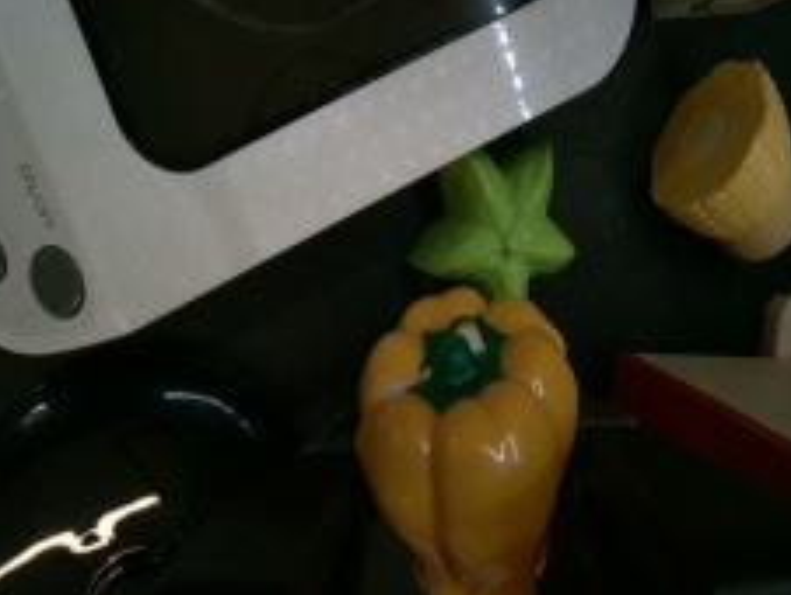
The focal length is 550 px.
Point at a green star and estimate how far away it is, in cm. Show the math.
Location: (495, 232)
Edges: (421, 238), (544, 213)
Size in the image = √((544 − 421)² + (238 − 213)²) = 126 px
Real size ≈ 3.7 cm
Distance = focal length × real size / size in the image = 550 × 3.7 / 126 = 16.2 cm
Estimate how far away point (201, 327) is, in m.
0.17
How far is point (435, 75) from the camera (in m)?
0.14
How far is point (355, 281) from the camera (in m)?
0.18
